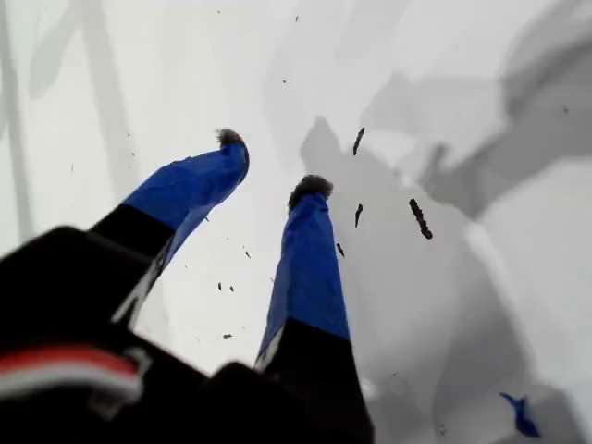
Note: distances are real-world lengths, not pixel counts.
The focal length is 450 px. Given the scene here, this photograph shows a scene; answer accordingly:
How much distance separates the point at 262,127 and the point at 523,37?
0.10m

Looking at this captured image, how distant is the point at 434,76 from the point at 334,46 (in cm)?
4.2

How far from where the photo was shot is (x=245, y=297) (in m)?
0.21

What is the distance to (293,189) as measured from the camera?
0.607 ft

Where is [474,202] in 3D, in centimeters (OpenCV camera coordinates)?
(5.3, -0.6, 13.5)

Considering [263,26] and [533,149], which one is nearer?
[533,149]

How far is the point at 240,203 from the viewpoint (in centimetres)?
20.9

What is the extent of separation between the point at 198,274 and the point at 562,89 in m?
0.18

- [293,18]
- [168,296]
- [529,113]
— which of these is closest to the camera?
[529,113]

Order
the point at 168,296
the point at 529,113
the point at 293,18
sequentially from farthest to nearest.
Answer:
the point at 168,296 > the point at 293,18 > the point at 529,113

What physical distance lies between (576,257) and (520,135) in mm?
35

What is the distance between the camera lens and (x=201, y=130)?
0.733ft

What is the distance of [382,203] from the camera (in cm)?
15.6

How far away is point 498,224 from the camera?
13.0cm

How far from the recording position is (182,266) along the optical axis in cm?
24.4

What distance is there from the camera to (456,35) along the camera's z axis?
13.2cm

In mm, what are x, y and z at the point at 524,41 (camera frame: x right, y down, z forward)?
(60, -47, 120)

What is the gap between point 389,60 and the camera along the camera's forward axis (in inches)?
5.94

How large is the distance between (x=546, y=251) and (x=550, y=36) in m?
0.06

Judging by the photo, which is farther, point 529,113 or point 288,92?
point 288,92

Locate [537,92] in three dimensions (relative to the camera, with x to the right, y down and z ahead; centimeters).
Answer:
(6.4, -3.4, 12.1)

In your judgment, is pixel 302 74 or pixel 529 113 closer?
pixel 529 113

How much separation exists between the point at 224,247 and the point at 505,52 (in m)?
0.14
